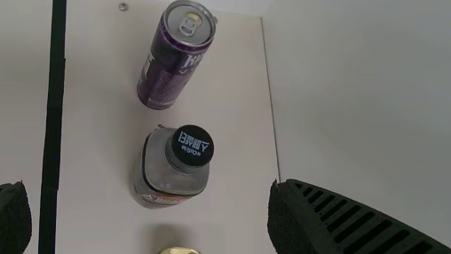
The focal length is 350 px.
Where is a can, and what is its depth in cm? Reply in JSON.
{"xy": [185, 35], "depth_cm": 34.3}
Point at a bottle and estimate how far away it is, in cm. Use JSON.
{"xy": [172, 162], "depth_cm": 29.9}
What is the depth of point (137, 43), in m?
0.497
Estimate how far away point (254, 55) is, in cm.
54.7
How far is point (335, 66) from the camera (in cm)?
40.8
